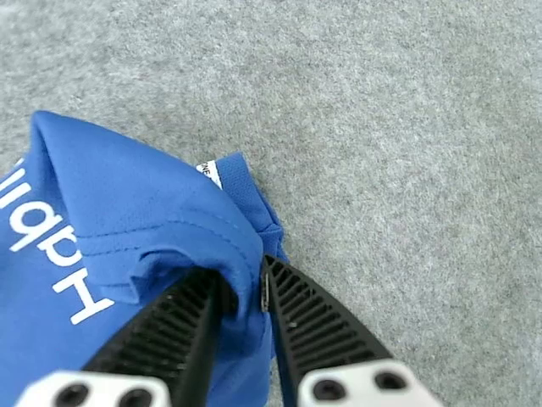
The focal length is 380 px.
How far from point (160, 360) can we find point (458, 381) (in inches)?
8.81

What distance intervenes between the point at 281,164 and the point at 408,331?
5.11 inches

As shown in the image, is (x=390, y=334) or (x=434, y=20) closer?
(x=390, y=334)

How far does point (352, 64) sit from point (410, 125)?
0.205 feet

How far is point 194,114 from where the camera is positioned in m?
0.244

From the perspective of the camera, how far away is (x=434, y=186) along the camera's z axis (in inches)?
10.84

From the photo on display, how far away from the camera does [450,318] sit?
0.813 ft

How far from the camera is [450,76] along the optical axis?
12.19 inches

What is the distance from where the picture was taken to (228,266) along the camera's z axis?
0.121m

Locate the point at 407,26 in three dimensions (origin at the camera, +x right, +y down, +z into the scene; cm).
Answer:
(12.0, -14.1, 31.5)

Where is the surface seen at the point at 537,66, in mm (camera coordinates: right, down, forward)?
(247, -118, 342)

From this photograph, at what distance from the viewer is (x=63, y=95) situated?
22.6 centimetres

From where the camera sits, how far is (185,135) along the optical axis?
0.782 ft

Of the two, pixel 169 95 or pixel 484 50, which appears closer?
pixel 169 95

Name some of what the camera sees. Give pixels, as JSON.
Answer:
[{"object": "blue shirt", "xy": [109, 211]}]

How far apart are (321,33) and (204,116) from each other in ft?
0.384

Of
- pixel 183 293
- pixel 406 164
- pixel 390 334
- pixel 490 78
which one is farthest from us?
pixel 490 78

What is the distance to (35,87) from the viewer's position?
0.733 ft
